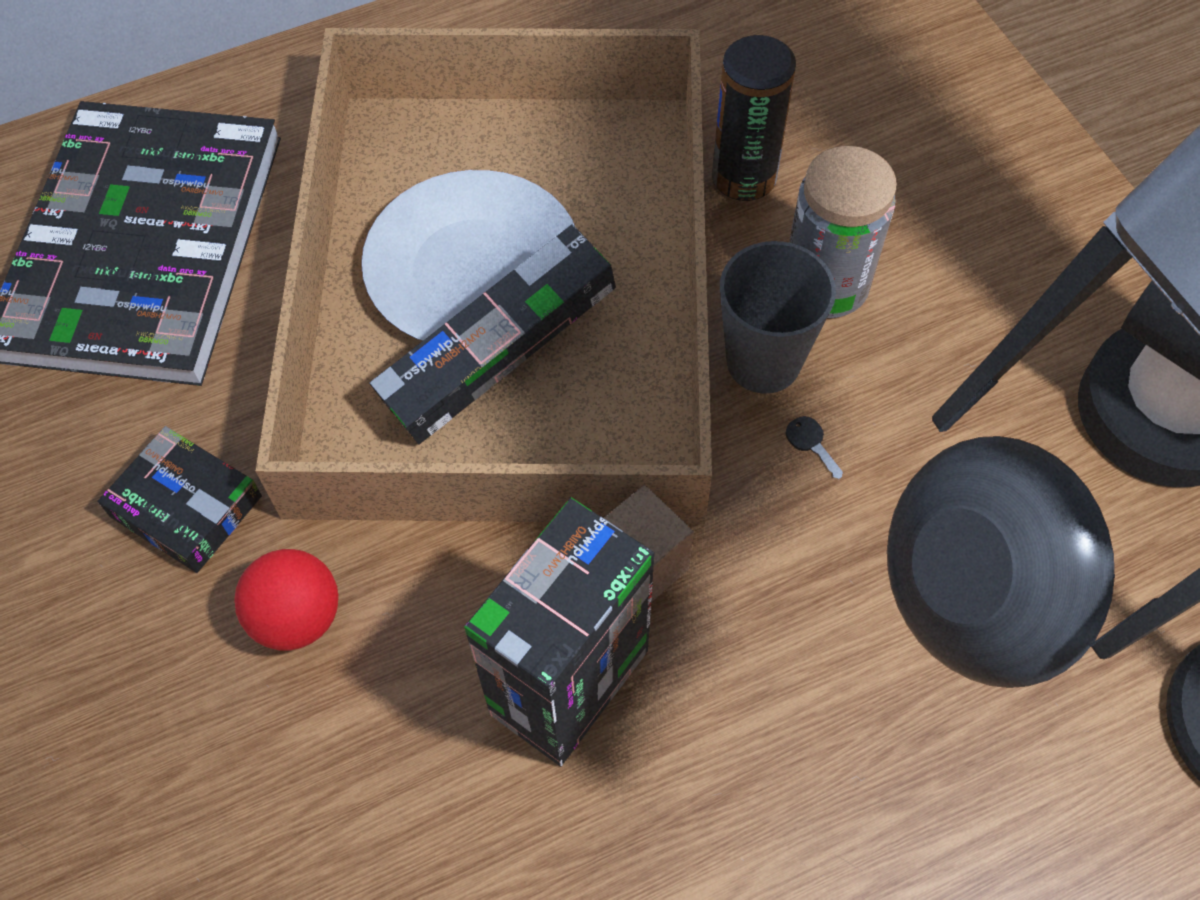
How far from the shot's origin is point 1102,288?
100.7 centimetres

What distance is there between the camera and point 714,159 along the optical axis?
103.6cm

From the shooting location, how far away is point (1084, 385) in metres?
0.944

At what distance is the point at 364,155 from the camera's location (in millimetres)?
1074

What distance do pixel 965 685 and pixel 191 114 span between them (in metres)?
0.752

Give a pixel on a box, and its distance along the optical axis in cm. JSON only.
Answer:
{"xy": [180, 499], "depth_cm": 89.9}

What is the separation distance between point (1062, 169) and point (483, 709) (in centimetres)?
64.1

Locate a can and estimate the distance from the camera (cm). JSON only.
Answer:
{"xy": [752, 116], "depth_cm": 96.0}

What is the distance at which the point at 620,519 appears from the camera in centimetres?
84.7

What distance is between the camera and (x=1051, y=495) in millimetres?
492

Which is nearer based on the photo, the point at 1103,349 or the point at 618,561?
the point at 618,561

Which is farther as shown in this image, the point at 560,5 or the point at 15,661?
the point at 560,5

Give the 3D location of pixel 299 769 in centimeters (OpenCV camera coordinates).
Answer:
(-19.4, 20.6, 83.7)

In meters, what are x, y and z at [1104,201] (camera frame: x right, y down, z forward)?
(0.407, -0.200, 1.047)

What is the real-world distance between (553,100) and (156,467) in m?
0.452

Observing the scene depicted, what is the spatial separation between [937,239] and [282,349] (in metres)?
0.514

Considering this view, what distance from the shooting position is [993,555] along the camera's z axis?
497 mm

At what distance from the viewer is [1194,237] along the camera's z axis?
1.392ft
